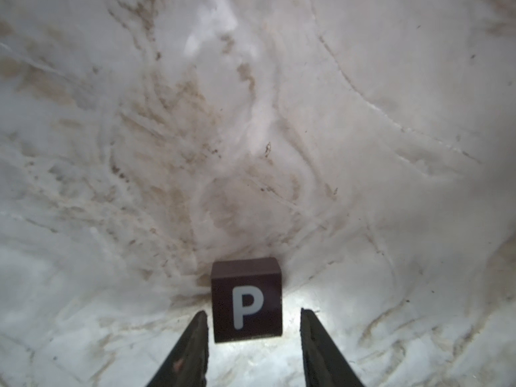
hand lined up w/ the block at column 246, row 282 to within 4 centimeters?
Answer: Yes
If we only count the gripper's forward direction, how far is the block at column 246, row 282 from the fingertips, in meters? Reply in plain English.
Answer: The forward distance from the fingertips along the gripper's pointing direction to the block at column 246, row 282 is 0.006 meters.
